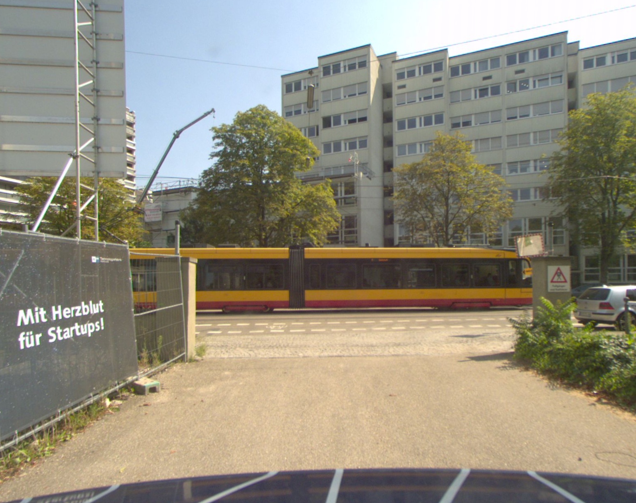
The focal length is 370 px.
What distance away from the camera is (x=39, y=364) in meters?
3.62

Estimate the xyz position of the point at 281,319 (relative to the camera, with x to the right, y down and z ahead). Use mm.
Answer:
(-1548, 3068, 16648)

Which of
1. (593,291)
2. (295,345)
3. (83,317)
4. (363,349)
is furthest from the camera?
(593,291)

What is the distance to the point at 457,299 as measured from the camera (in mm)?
18701

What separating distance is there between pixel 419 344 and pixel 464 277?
10.7 m

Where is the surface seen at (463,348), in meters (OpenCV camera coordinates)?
(3.48, 2.29, 8.45)

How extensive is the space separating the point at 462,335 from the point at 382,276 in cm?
778

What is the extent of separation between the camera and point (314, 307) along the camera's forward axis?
733 inches

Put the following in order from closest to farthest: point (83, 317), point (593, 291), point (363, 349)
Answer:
point (83, 317) < point (363, 349) < point (593, 291)

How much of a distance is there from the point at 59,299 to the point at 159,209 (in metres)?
41.0

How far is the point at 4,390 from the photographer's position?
3.25 m

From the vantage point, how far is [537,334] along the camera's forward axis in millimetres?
6213

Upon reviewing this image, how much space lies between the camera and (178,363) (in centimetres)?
681

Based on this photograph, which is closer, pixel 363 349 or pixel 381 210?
pixel 363 349

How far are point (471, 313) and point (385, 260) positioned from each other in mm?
4904

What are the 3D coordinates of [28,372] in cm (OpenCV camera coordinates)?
(-263, 112, 353)

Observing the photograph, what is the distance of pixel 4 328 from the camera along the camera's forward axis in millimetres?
3326

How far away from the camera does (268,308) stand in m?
18.6

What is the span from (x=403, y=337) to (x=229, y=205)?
691 inches

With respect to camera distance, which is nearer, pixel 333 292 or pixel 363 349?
pixel 363 349

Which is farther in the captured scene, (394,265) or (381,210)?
(381,210)

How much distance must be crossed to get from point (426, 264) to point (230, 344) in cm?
1154

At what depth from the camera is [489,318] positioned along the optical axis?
15.1 metres
